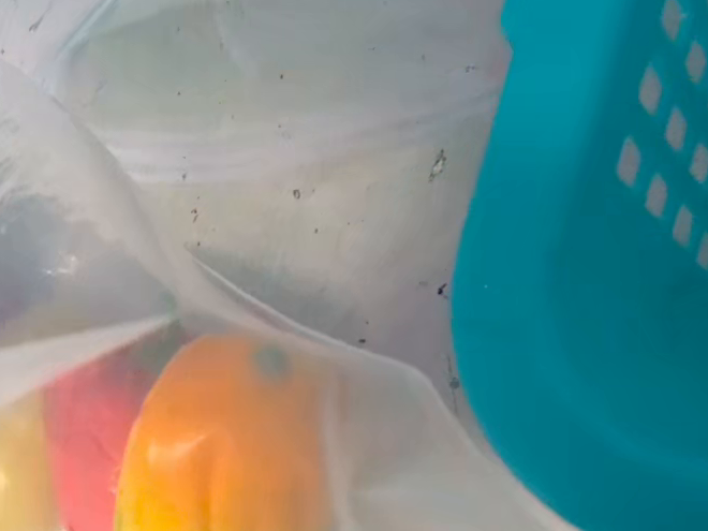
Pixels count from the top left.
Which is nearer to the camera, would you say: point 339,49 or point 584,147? Point 584,147
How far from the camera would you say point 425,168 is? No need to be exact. About 243 mm
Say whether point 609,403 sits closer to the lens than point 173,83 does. Yep
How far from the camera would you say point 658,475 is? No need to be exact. About 99 mm
